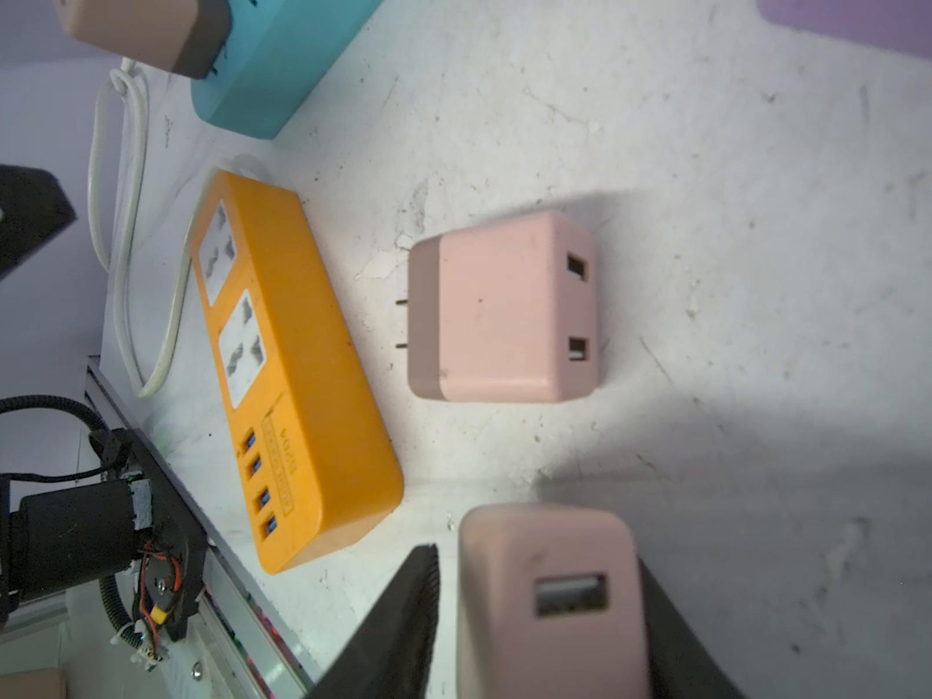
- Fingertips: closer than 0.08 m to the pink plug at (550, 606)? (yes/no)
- yes
